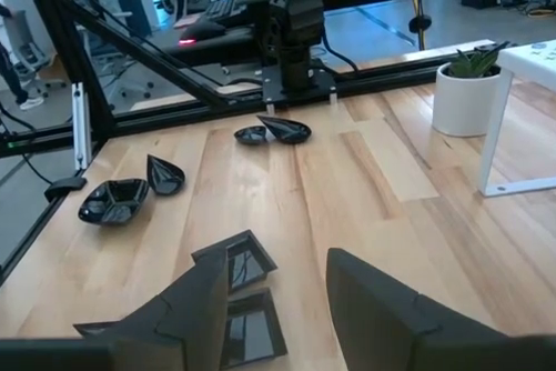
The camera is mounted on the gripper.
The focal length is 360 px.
Because of the potted plant, which side of the frame is the safe lane, left or right?
left
To bring the potted plant within the gripper's grasp, should the gripper travel toward the camera image's left side?
no
